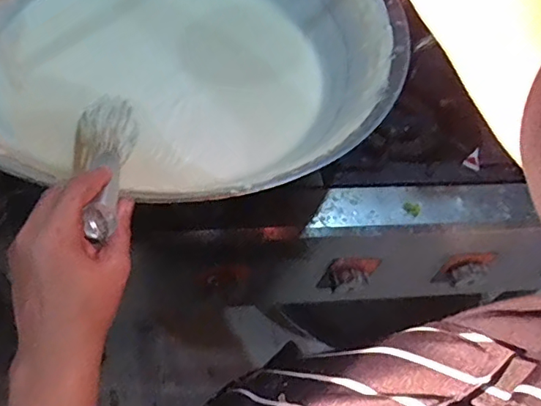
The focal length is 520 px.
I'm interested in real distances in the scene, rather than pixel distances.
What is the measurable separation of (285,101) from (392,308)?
1.350 ft

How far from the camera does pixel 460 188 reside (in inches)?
27.19

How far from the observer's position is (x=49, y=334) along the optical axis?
0.316 m

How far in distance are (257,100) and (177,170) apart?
0.143 metres

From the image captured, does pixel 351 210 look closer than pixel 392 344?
No

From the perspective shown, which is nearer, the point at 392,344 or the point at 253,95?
the point at 392,344

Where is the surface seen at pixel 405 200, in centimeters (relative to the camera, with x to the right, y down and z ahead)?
(16.6, -0.4, 65.9)

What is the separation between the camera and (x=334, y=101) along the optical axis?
2.011 ft

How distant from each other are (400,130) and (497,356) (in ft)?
1.686

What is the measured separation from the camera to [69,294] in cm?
31.5

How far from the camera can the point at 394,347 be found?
0.830ft

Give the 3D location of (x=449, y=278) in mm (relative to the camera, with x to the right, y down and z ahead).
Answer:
(267, 112, 807)

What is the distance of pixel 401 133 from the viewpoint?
699 mm

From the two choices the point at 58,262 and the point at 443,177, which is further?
the point at 443,177

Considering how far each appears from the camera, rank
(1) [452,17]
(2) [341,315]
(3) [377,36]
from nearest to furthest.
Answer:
(1) [452,17] < (3) [377,36] < (2) [341,315]

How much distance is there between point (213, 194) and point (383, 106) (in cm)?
20.4

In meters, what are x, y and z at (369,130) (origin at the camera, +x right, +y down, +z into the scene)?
(0.095, -0.071, 0.512)

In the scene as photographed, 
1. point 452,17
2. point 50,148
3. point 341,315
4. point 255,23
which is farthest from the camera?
point 341,315

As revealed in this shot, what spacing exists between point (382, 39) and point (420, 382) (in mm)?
485

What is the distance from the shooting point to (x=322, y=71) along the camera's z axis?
2.153 ft

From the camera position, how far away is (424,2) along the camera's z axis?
0.302 m

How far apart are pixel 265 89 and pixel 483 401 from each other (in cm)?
49.4

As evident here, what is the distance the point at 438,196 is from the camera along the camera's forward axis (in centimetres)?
68.6
